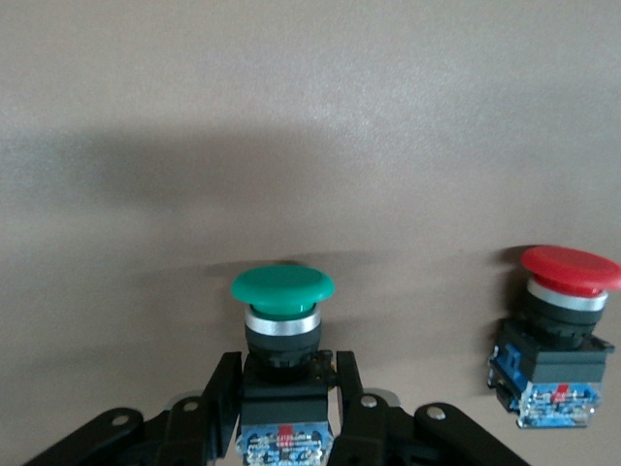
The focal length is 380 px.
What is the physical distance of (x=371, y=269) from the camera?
16.7 cm

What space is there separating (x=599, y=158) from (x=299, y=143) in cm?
13.2

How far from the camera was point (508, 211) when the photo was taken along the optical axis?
0.545 feet

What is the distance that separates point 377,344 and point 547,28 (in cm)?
15.1

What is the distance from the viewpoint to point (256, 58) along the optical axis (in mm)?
142

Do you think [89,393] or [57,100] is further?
[89,393]

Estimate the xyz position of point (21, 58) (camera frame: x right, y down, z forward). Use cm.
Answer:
(-10.6, -6.4, 13.6)

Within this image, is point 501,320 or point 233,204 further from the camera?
point 501,320

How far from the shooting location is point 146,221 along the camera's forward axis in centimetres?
15.4

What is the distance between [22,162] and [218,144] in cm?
7.6

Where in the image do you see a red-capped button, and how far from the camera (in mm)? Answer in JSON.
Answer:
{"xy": [568, 291], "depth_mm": 149}

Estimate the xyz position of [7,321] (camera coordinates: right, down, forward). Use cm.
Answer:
(-13.1, 3.7, 15.9)

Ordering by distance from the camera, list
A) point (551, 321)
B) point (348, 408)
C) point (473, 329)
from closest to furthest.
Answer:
1. point (348, 408)
2. point (551, 321)
3. point (473, 329)

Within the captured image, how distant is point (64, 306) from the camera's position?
16.0cm

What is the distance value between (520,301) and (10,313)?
22.9 centimetres

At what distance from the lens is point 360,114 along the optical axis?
15.0cm

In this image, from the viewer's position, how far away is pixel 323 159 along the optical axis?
0.504 ft

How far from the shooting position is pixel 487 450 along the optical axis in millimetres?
92
